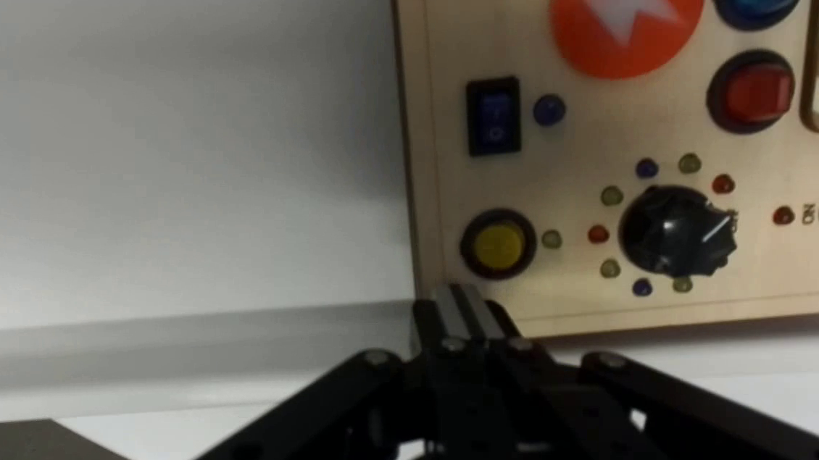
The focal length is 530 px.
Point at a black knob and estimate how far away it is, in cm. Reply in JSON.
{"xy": [678, 230], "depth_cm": 15.1}
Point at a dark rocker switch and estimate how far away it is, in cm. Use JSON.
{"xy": [495, 115], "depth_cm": 15.2}
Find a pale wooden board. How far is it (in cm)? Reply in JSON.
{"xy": [573, 289], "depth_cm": 16.9}
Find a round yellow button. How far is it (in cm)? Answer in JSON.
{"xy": [499, 246], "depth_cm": 16.3}
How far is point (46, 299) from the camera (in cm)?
20.0
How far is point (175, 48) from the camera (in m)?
0.173
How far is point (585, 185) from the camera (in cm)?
15.9
